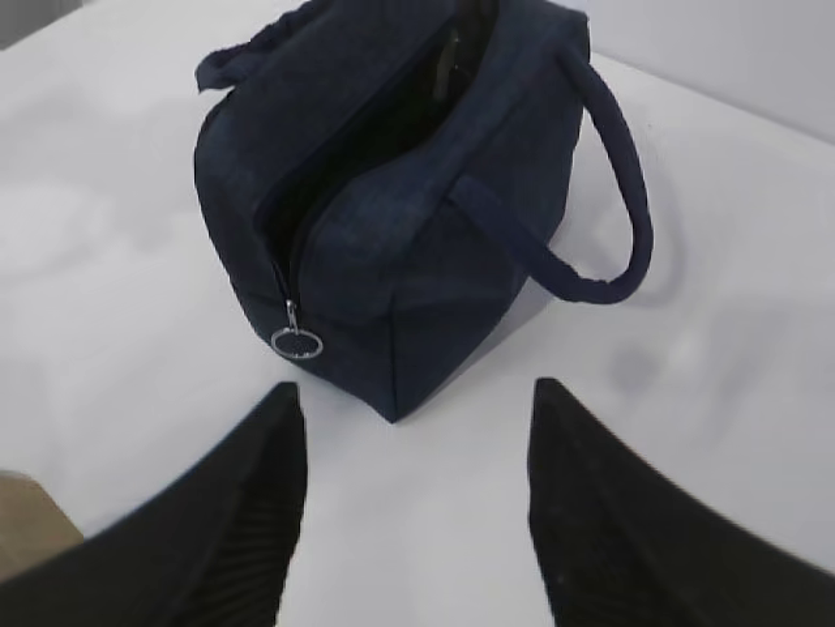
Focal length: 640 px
To line up with the bag at (x=431, y=261), the gripper must shift right.
The forward distance from the fingertips along the approach axis to the bag at (x=431, y=261) is 17.9 centimeters.
